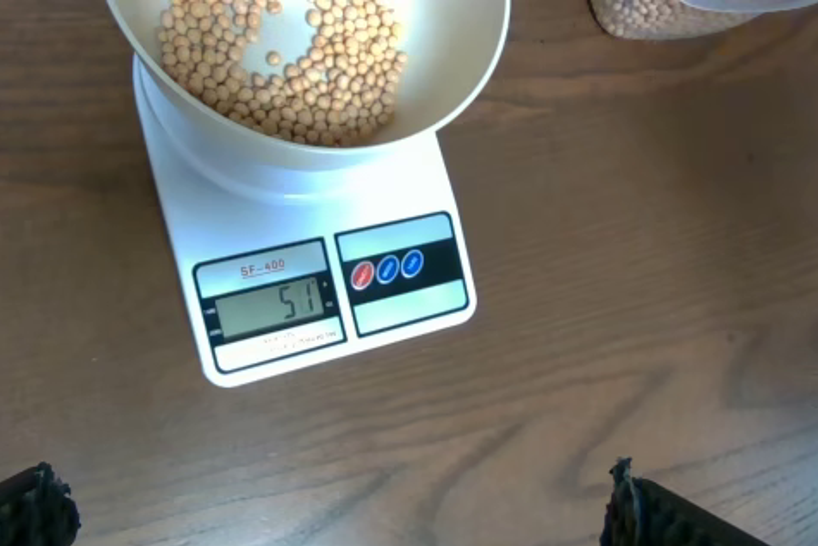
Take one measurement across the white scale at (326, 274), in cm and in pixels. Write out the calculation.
Real size ≈ 14.9 cm
Opposite edges: (168, 227), (442, 158)
Apparent size = √((442 - 168)² + (227 - 158)²) = 283 px
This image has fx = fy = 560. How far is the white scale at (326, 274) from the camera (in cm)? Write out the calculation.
Distance from the camera = focal length × real size / apparent size = 560 × 14.9 / 283 = 29.5 cm
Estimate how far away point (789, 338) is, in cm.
38.5
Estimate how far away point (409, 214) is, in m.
0.30
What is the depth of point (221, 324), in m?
0.27
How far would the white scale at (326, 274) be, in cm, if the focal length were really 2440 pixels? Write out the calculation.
Distance from the camera = focal length × real size / apparent size = 2440 × 14.9 / 283 = 128.5 cm
